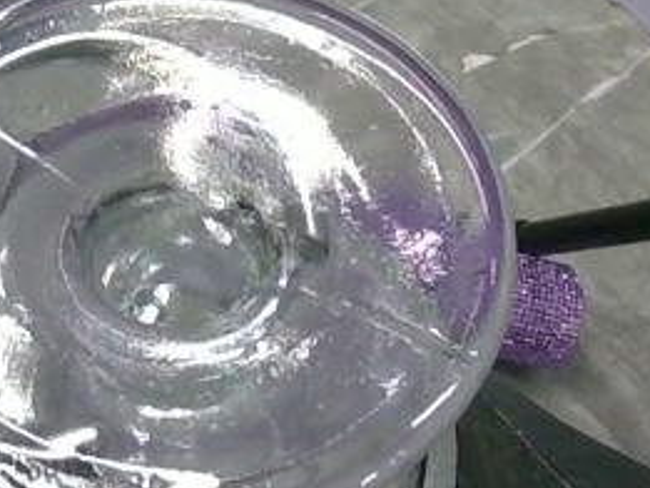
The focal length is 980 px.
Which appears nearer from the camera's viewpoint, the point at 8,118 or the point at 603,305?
the point at 8,118

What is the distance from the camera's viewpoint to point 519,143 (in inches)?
16.67

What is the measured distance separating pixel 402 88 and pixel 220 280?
0.03 meters

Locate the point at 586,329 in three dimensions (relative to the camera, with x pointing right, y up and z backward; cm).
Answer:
(9.7, -3.2, -38.2)

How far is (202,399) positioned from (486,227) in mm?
33

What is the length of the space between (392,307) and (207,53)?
0.113 feet

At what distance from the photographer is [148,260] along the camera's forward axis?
10.0 cm

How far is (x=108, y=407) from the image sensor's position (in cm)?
9.0

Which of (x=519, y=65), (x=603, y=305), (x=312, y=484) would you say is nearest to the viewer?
(x=312, y=484)

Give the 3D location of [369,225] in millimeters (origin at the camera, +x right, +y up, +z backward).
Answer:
(4, 2, -101)

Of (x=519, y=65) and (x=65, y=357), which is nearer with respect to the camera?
(x=65, y=357)

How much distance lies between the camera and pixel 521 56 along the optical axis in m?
0.45

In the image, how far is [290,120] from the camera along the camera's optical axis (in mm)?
105

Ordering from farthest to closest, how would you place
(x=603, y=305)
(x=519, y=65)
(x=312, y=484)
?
1. (x=519, y=65)
2. (x=603, y=305)
3. (x=312, y=484)

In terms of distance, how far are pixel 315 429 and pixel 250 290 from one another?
1.6cm

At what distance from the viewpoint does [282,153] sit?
104mm

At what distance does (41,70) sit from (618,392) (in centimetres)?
30.9

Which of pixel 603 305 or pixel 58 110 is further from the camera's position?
pixel 603 305

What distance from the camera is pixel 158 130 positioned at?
10.3 centimetres

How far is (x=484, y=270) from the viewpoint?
99 mm

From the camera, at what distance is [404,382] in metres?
0.09

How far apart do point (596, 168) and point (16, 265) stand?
36.2 cm

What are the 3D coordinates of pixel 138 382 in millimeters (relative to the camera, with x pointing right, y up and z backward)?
(-18, -13, -92)
